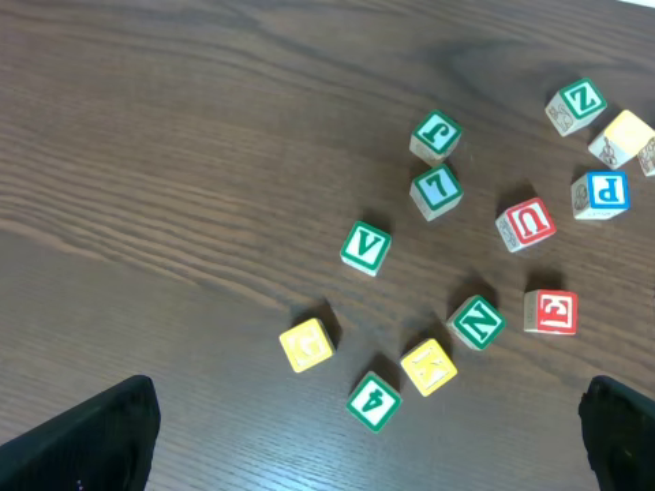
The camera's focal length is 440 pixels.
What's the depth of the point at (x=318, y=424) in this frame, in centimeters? Roughly 34.1 centimeters
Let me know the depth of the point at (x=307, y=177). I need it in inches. Roughly 15.0 inches
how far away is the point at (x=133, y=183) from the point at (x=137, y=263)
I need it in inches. Roughly 2.8 inches
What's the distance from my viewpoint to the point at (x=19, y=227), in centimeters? Roughly 40.1 centimeters
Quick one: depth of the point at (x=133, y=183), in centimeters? Roughly 39.8 centimeters
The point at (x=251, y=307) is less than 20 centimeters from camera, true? No
